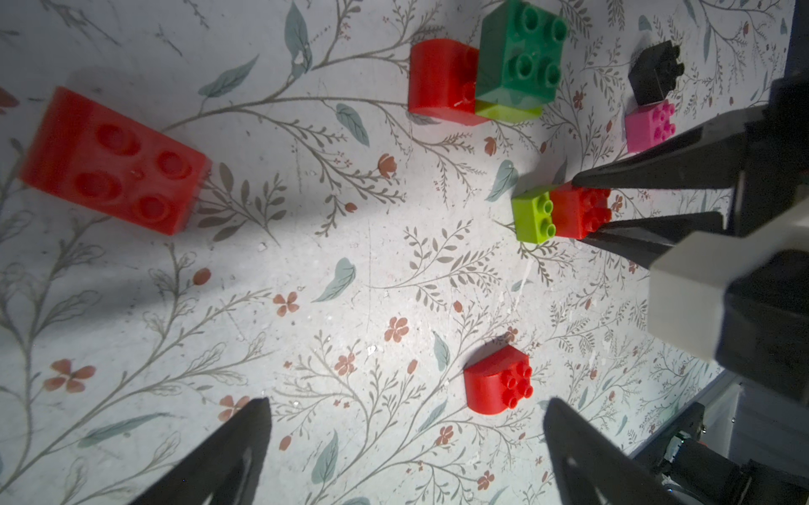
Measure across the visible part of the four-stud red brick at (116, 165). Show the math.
Actual span ≈ 3.2 cm
Endpoints: (97, 211), (135, 121)
Apparent span = √((135 - 97)² + (211 - 121)²) = 98 px
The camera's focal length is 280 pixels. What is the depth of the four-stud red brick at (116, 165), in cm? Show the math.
Depth = focal length · actual span / apparent span = 280 · 3.2 / 98 = 9.1 cm
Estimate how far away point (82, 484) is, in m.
0.12
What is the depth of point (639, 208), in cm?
29.0
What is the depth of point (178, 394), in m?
0.13
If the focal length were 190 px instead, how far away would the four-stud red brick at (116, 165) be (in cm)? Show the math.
Depth = focal length · actual span / apparent span = 190 · 3.2 / 98 = 6.2 cm
